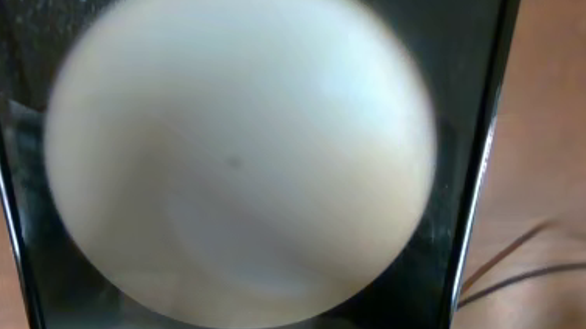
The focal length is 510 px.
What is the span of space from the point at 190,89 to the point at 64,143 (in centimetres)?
2.0

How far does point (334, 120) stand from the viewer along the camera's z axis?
0.243 feet

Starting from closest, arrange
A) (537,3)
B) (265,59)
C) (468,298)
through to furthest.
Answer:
1. (265,59)
2. (537,3)
3. (468,298)

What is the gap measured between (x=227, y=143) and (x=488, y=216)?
0.34 m

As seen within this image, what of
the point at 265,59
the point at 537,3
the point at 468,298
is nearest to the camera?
the point at 265,59

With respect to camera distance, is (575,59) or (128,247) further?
(575,59)

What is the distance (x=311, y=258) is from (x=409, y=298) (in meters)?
0.02

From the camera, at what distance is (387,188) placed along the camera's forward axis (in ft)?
0.26

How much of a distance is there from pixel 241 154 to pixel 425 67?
28mm

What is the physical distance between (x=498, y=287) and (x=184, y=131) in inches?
14.54

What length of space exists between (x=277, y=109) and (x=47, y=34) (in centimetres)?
3.3

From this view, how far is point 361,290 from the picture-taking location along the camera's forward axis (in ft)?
0.28

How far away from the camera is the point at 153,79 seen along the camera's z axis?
0.07m

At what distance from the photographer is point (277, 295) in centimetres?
8.3

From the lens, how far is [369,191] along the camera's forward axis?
0.08 m

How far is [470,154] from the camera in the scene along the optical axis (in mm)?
79

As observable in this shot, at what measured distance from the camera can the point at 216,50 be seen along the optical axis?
0.228 feet

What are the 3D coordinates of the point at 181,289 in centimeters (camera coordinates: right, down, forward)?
(-1.8, 2.1, 8.1)

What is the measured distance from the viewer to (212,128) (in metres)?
0.07

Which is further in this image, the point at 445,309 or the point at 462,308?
the point at 462,308

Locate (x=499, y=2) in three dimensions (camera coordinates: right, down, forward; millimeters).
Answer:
(27, -22, 71)

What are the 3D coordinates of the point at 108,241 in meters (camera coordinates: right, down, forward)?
(-0.029, 0.012, 0.077)
